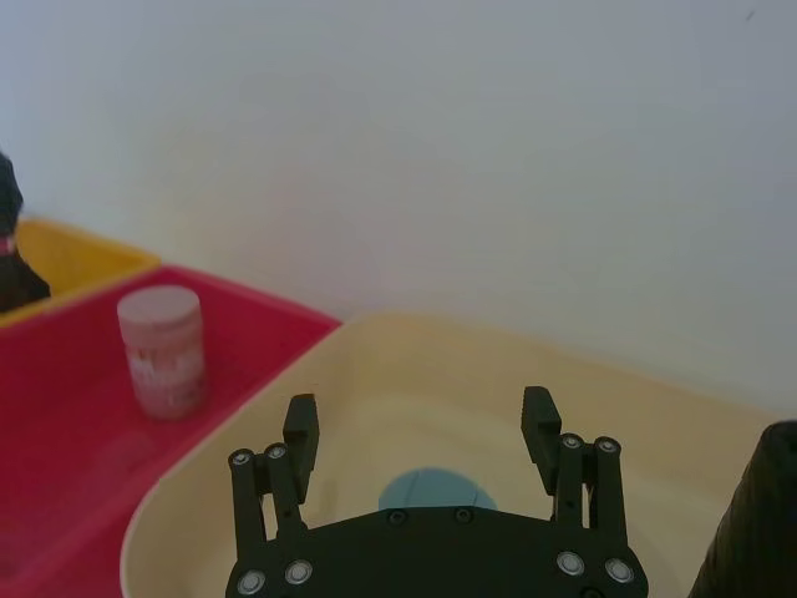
**Longest side of the pale pink-lidded jar near 158,317 — how long? Tell me briefly.**
Roughly 0.091 m at its longest.

